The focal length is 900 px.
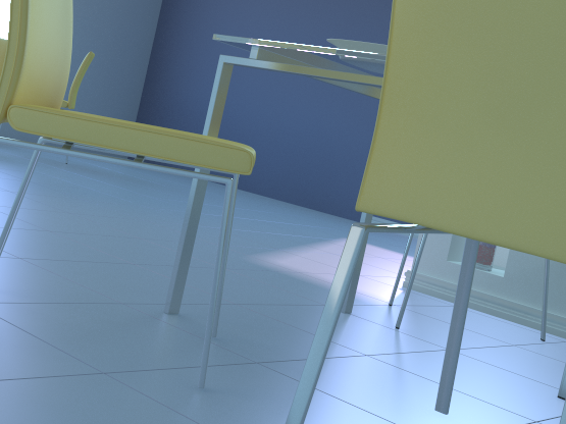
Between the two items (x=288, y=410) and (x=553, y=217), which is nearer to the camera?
(x=553, y=217)

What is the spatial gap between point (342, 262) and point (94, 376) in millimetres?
423

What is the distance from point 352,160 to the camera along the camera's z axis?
20.0 feet

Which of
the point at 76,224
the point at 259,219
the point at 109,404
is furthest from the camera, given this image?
the point at 259,219

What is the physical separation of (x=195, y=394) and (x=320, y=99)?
16.6ft

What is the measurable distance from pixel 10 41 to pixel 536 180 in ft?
2.67

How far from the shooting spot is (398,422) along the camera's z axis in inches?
58.5

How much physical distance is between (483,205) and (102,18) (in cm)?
638

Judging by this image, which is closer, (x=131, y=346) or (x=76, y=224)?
(x=131, y=346)

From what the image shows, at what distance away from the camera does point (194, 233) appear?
1.91 meters

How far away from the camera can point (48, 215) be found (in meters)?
3.01

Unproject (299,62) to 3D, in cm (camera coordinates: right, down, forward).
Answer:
(3, -32, 191)

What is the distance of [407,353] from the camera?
206cm

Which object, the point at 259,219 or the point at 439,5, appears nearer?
the point at 439,5

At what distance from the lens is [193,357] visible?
1.61 meters

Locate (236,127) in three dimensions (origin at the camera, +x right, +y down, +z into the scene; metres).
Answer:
(-0.35, -0.64, 6.81)

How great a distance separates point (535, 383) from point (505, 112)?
111cm

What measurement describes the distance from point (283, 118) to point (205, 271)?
13.3 ft

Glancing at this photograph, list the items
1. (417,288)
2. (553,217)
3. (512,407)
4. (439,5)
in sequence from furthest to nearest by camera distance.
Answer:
(417,288) > (512,407) > (439,5) > (553,217)

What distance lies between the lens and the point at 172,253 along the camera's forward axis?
2.79 metres

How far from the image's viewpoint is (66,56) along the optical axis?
1.69m

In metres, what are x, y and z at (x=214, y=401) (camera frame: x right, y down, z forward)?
(-0.10, 0.28, 1.38)

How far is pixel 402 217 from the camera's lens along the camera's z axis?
1.18 meters
